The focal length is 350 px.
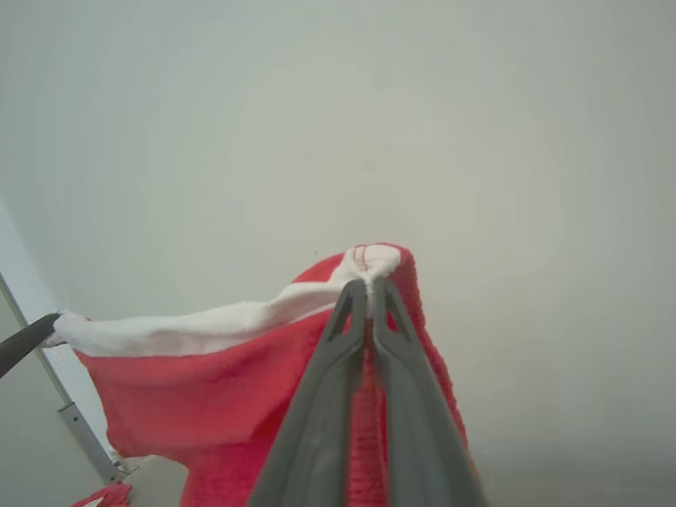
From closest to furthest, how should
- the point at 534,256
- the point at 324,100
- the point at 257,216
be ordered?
the point at 534,256, the point at 324,100, the point at 257,216

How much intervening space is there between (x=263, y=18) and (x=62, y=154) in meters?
0.48

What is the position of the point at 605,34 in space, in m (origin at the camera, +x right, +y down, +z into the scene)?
(0.257, -0.213, 0.306)

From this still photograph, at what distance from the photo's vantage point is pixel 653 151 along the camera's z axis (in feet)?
0.99

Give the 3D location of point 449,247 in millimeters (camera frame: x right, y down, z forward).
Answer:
(149, -8, 442)

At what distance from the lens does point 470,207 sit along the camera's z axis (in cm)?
41.6

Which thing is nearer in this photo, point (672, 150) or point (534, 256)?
point (672, 150)

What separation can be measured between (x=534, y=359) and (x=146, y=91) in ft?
2.37

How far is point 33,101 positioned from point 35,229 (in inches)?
10.74

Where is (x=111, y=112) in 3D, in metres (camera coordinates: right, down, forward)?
(-0.389, -0.244, 0.655)

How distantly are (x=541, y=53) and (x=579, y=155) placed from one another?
113mm

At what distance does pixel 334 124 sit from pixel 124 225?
0.50m

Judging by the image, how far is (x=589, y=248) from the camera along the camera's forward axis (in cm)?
35.2

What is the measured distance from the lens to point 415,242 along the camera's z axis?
1.528 ft

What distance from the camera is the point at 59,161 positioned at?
0.71 m

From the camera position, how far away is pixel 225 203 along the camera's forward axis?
1.990ft

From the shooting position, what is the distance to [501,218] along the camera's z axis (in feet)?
1.30

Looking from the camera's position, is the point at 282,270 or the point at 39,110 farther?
the point at 39,110

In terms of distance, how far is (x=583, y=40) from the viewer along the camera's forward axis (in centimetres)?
31.8

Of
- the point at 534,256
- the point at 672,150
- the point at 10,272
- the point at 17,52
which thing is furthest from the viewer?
the point at 10,272

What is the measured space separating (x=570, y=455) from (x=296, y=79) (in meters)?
0.64

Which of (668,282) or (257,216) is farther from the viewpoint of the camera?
(257,216)

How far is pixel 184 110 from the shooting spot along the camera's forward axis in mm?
589
